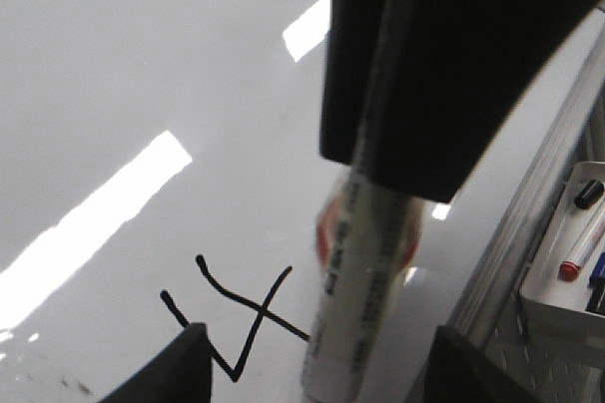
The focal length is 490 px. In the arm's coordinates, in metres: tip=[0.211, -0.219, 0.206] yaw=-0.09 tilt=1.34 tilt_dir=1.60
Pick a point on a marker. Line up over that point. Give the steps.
Marker: pixel (354, 329)
Spot straight below the gripper: (329, 377)
Error right in the image ≈ 0.010 m
Error up in the image ≈ 0.006 m
Image right, in the arm's axes = (cos(yaw), sin(yaw)) = (cos(-0.09), sin(-0.09)) = (0.996, -0.090)
Image up, in the arm's axes = (-sin(yaw), cos(yaw)) = (0.090, 0.996)
Move = error right × image right + error up × image up = 0.010 × (0.996, -0.090) + 0.006 × (0.090, 0.996) = (0.011, 0.005) m
New position = tip + move = (0.211, -0.219) + (0.011, 0.005) = (0.222, -0.214) m
Distance to move = √(0.011² + 0.005²) = 0.012 m
Already lined up (within 0.02 m)? 0.012 < 0.02, so yes
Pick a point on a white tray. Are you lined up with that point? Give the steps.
White tray: pixel (555, 299)
Spot straight below the gripper: (329, 377)
Error right in the image ≈ 0.106 m
Error up in the image ≈ 0.230 m
Image right, in the arm's axes = (cos(yaw), sin(yaw)) = (cos(-0.09), sin(-0.09)) = (0.996, -0.090)
Image up, in the arm's axes = (-sin(yaw), cos(yaw)) = (0.090, 0.996)
Move = error right × image right + error up × image up = 0.106 × (0.996, -0.090) + 0.230 × (0.090, 0.996) = (0.126, 0.220) m
New position = tip + move = (0.211, -0.219) + (0.126, 0.220) = (0.337, 0.001) m
Distance to move = √(0.126² + 0.220²) = 0.254 m
Lined up (within 0.02 m)? 0.254 ≥ 0.02, so no
